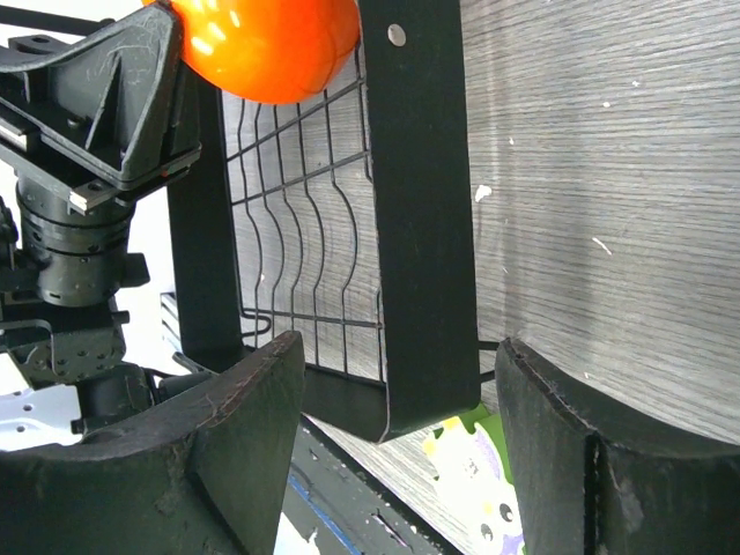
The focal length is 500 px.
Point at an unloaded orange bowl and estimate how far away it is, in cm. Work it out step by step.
Pixel: (266, 46)
Edges: (183, 52), (352, 52)
Span in the image = 352 - 183 = 169 px
Actual span ≈ 7.7 cm
Distance = focal length · actual span / span in the image = 500 · 7.7 / 169 = 22.8 cm
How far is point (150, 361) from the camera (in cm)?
78.2
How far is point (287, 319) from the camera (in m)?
0.415
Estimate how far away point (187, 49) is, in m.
0.217
